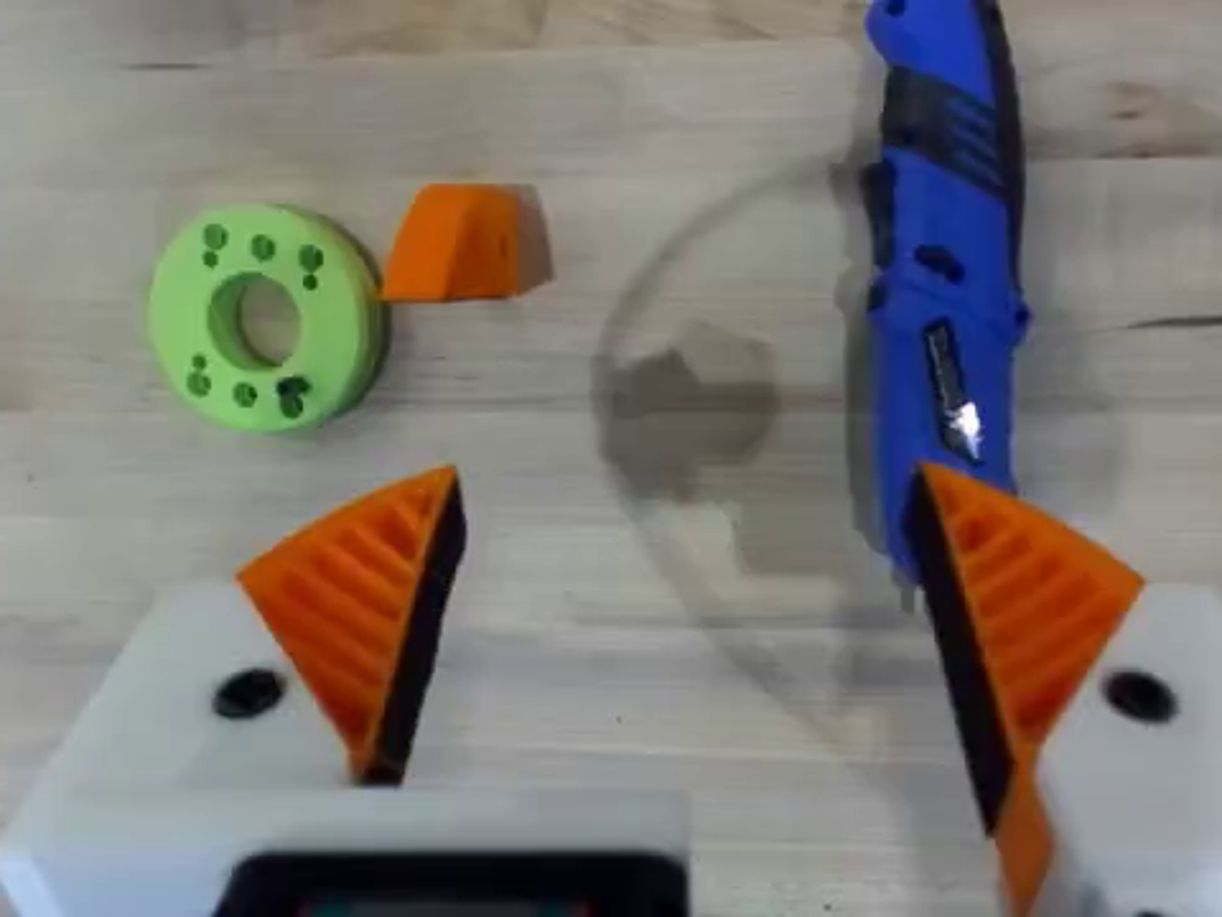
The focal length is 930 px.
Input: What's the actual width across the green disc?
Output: 9.1 cm.
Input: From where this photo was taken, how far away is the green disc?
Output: 35.2 cm.
